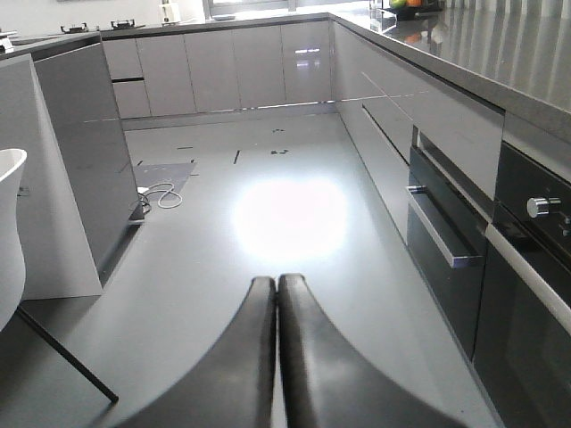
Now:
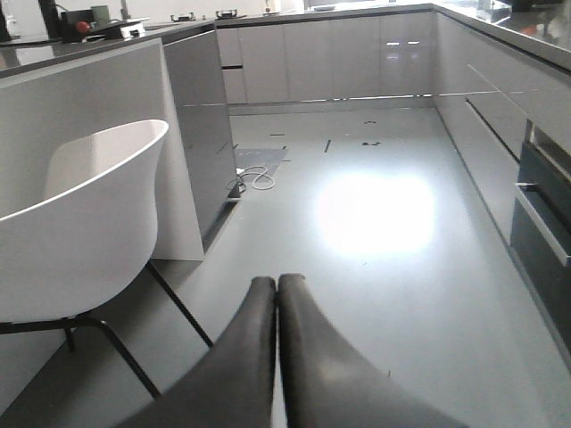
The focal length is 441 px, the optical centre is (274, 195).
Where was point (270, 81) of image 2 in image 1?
[175, 92]
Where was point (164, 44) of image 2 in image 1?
[36, 60]
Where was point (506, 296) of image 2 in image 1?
[408, 296]
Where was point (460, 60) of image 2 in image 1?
[355, 67]
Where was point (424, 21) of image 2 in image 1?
[322, 30]
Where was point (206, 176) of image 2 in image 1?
[100, 200]
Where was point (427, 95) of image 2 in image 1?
[331, 101]
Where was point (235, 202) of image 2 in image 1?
[138, 225]
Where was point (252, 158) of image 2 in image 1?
[157, 174]
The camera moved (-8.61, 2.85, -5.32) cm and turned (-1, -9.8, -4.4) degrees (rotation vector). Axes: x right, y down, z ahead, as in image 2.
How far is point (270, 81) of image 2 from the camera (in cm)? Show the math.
Same point in image 1: (175, 92)
Lens distortion: small
Corrected for the turn = (175, 92) rotated by (1, 9.8, 4.4) degrees = (260, 82)
Disparity in x = 260 - 270 = -10 px
Pixels from centre = 260 - 274 = -14 px
Depth = (focal length * move right - pixels from centre * move ahead) / disparity = (441 * (-8.61) - (-14) * (-5.32)) / (-10) = (-3797.01 - 74.48) / (-10) = -3871.49 / (-10) = 387.1 cm
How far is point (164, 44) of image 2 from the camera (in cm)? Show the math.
Same point in image 1: (36, 60)
Lens distortion: small
Corrected for the turn = (36, 60) rotated by (1, 9.8, 4.4) degrees = (135, 47)
Disparity in x = 135 - 164 = -29 px
Pixels from centre = 135 - 274 = -139 px
Depth = (focal length * move right - pixels from centre * move ahead) / disparity = (441 * (-8.61) - (-139) * (-5.32)) / (-29) = (-3797.01 - 739.48) / (-29) = -4536.49 / (-29) = 156.4 cm
